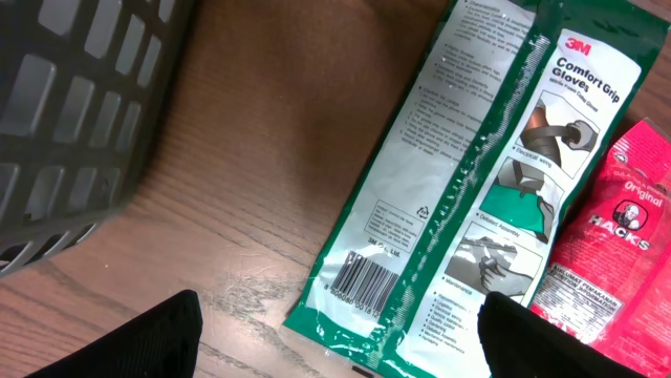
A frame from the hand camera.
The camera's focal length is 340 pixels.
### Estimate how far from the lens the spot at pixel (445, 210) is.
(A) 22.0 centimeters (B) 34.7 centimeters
(A) 22.0 centimeters

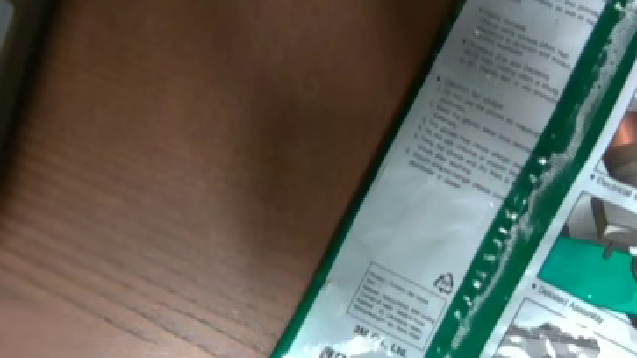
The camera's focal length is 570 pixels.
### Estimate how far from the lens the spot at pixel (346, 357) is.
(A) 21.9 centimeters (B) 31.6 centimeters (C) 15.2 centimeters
(A) 21.9 centimeters

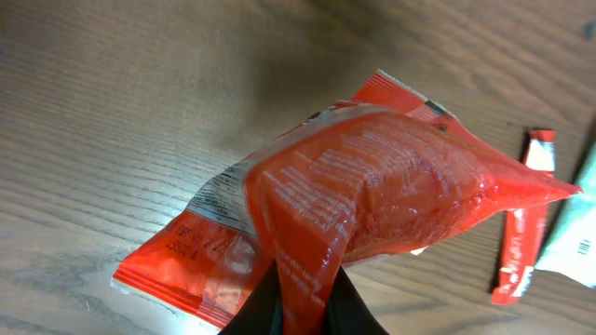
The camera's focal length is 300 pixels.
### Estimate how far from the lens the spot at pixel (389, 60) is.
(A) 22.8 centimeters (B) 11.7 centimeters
(A) 22.8 centimeters

